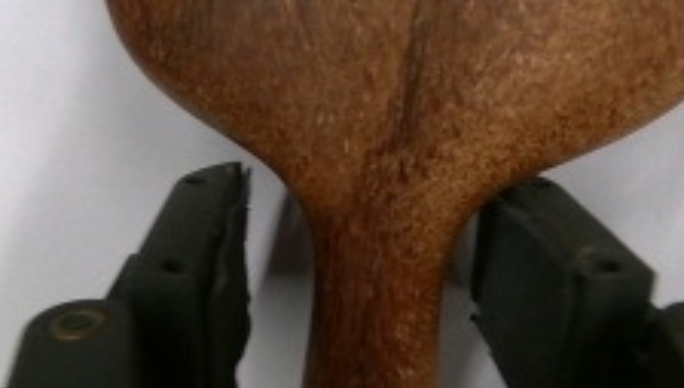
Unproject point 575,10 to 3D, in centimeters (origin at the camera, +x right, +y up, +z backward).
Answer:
(2.7, 2.1, -7.9)

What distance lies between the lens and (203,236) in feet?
0.265

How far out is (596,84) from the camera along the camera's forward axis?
8.1cm

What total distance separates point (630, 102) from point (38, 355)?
0.070m

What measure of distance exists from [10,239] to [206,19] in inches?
2.65

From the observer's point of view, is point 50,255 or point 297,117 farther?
point 50,255

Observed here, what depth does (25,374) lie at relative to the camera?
0.061m

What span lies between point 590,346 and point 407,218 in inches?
1.02

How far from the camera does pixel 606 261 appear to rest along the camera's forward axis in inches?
2.98

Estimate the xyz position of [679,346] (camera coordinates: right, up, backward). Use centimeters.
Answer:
(3.4, -1.5, -6.7)

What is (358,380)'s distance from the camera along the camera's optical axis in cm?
8.7

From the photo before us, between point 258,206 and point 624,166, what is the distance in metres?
0.062

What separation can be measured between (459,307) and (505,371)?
0.073 ft

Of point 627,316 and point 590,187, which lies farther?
point 590,187

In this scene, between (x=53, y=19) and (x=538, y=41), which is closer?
(x=538, y=41)

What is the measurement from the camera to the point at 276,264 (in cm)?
11.7

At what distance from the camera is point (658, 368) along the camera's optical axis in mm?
70

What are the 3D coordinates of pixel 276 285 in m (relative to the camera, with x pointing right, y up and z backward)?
(-0.012, -0.016, -0.117)

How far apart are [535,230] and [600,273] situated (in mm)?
10

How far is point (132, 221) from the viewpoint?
0.120m

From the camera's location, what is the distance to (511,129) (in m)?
0.078
